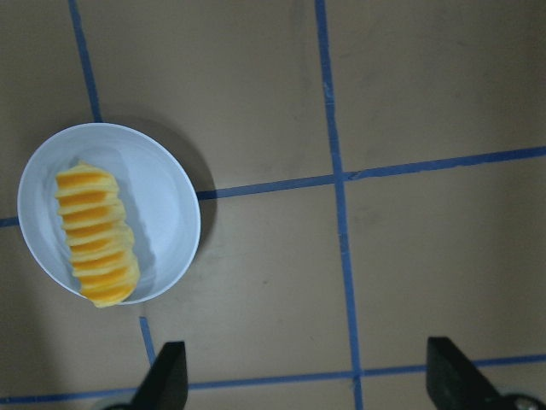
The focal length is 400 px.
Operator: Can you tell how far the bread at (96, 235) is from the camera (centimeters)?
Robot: 40.5
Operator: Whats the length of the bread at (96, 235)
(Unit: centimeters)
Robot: 15.3
